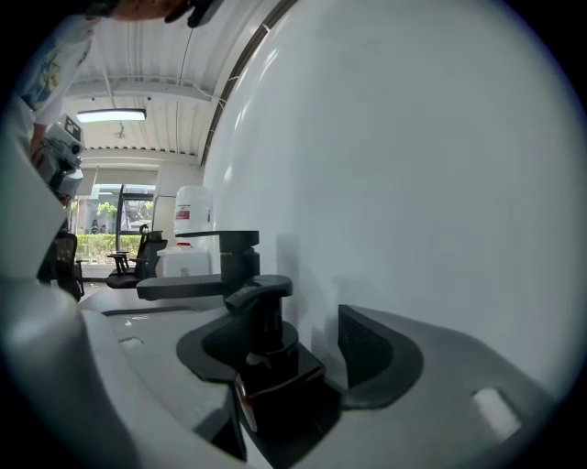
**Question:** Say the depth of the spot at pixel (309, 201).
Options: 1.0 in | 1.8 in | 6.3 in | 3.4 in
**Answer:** 6.3 in

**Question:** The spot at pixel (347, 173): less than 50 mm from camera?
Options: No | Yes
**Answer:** No

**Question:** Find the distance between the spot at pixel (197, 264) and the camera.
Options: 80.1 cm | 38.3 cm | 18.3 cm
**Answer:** 80.1 cm

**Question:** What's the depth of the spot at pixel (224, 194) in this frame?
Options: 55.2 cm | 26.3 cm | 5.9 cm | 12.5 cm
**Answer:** 55.2 cm

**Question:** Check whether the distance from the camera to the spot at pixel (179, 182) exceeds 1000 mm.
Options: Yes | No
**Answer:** Yes

